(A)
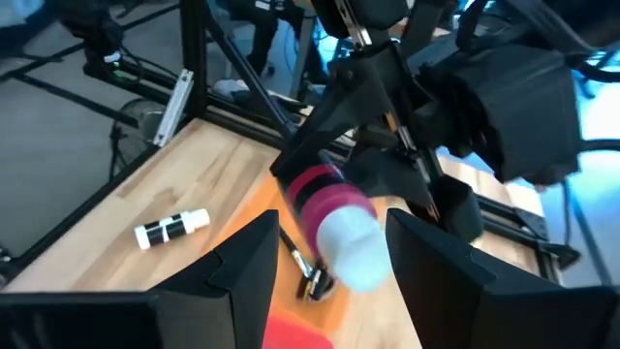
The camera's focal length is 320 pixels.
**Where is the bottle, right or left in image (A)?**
Left

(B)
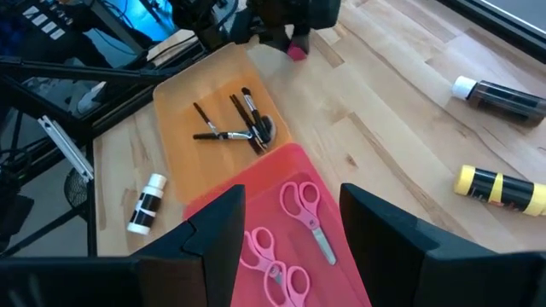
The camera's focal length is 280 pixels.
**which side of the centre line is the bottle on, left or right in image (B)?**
Right

